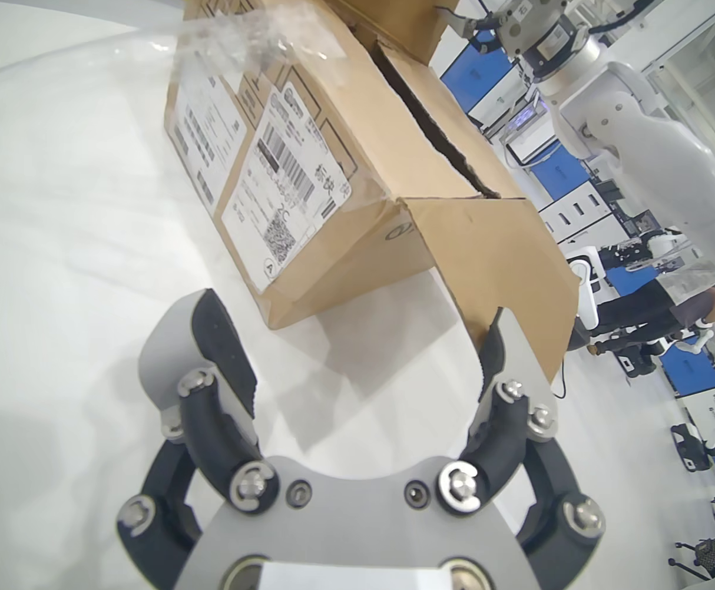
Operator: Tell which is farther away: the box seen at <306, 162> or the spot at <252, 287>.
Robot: the spot at <252, 287>
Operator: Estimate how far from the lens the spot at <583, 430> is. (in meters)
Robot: 2.072m
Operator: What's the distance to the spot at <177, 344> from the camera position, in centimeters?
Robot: 8.4cm
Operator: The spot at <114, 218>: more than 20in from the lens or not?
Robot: no
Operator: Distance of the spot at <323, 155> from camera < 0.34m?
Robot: yes
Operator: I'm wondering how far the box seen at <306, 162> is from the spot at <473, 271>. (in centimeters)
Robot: 10.9cm
